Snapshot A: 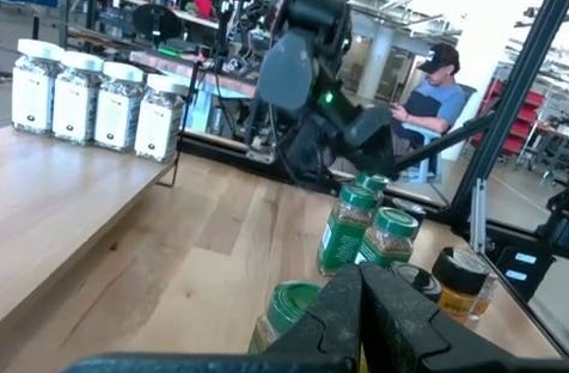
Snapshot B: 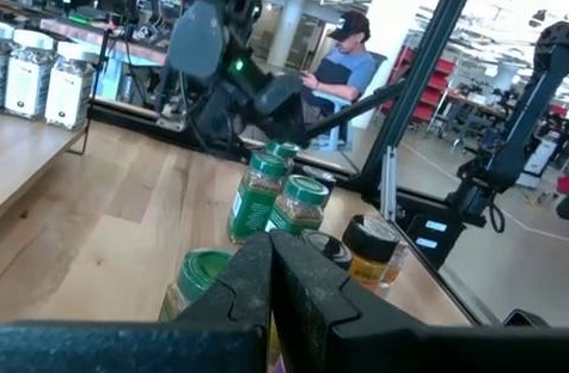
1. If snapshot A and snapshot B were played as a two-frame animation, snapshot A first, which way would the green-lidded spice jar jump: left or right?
Left.
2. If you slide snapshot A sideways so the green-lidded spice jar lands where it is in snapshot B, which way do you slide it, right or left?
Left.
